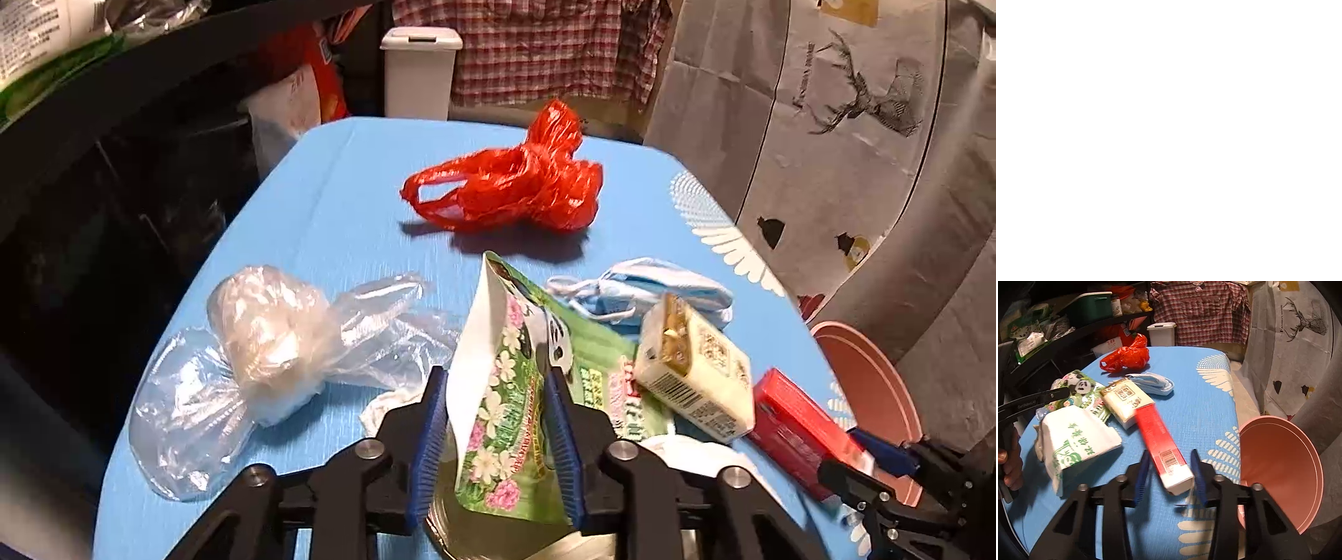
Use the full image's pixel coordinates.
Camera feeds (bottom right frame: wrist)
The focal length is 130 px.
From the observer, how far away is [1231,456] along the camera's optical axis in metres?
0.137

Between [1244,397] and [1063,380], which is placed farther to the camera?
[1244,397]

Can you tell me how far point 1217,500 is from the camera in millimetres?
64

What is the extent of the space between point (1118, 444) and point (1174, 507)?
0.306 feet

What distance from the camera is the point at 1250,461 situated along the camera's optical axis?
0.310 meters

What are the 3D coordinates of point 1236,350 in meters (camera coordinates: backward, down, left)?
(-0.975, -0.654, -0.612)

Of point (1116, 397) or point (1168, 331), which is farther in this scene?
point (1168, 331)

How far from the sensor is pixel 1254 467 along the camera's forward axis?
0.317m

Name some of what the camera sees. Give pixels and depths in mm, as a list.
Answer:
- pink bin [1277,463]: 252 mm
- white printed paper bag [1077,435]: 115 mm

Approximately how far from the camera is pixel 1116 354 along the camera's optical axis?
259 mm

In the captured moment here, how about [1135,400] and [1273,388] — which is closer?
[1135,400]

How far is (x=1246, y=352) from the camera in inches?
31.11

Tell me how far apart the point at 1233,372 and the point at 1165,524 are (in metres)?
1.076

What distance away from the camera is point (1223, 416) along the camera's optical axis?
0.180 m

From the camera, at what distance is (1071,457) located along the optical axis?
0.315 feet

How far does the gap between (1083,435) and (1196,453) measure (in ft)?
0.385

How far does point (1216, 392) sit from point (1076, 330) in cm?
50.7

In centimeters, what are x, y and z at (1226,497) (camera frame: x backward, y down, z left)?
(-6.0, 4.2, -3.1)
